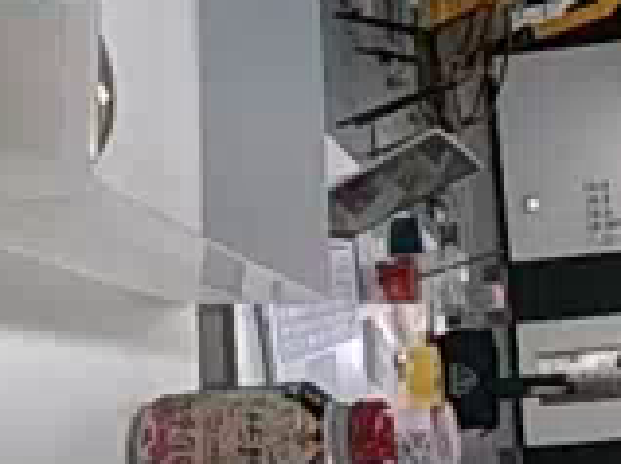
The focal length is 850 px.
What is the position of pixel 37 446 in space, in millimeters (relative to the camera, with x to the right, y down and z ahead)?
(-116, 95, 404)

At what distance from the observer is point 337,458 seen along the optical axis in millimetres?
451

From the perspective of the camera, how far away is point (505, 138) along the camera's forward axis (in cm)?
763.9

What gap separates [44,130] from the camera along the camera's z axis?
1.035 feet

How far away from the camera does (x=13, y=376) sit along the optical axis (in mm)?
397

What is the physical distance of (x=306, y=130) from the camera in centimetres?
57.8

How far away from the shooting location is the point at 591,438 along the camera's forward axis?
7054 millimetres

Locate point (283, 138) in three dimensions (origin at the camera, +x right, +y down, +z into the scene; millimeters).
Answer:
(-15, -61, 582)

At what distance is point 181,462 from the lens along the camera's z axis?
1.523ft

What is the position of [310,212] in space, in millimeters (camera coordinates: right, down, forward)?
(3, -12, 566)

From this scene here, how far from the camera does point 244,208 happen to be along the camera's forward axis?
1.905 feet

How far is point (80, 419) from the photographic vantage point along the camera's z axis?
43.9 cm
